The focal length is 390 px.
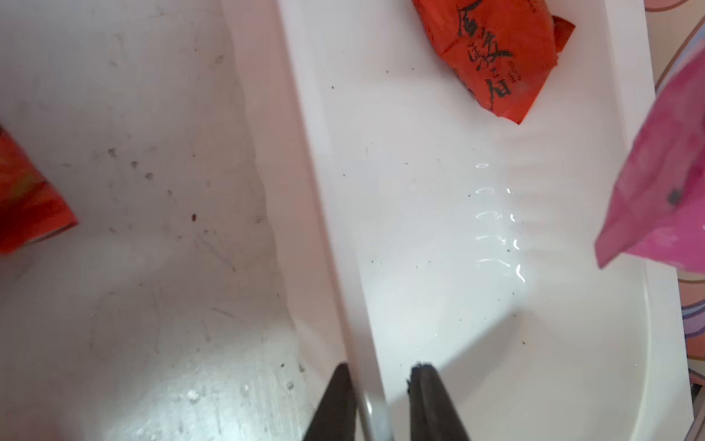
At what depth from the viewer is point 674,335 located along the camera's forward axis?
38.8 cm

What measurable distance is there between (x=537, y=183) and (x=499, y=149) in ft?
0.09

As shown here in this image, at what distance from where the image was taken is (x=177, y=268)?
0.13 m

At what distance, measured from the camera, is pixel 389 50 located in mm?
169

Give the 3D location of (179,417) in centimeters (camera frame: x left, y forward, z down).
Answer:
(5.2, 13.0, 5.5)

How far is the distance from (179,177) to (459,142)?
0.13 m

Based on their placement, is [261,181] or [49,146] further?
[261,181]

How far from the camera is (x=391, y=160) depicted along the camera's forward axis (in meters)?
0.17

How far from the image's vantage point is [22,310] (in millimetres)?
108

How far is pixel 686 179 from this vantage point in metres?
0.09

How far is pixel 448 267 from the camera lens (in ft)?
0.64

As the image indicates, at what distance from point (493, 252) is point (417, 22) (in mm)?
122

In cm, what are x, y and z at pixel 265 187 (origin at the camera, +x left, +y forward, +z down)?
(3.1, 14.1, -1.2)

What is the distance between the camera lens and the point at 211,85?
0.13 metres

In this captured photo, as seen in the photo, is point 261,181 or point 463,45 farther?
point 463,45

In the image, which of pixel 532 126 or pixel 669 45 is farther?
pixel 669 45

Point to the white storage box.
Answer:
[307,187]

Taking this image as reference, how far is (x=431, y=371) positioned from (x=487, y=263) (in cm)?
13.0
